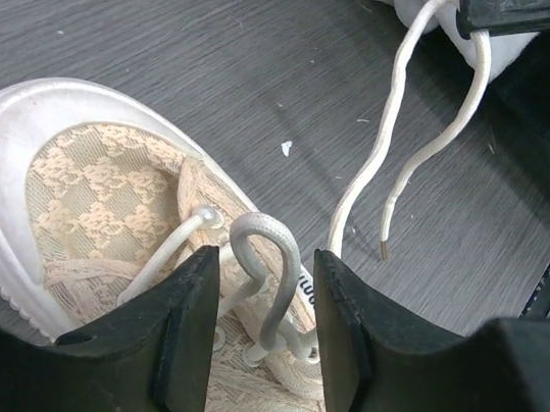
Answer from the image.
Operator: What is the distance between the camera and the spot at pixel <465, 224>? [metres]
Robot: About 0.310 m
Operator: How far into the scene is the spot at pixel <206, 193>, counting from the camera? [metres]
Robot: About 0.177 m
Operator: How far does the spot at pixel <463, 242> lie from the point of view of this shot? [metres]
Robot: About 0.304 m
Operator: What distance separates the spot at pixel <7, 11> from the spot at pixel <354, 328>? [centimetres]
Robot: About 22.1 cm
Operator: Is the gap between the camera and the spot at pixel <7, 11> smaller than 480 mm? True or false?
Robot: True
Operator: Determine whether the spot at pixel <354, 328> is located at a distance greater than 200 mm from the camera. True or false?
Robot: False
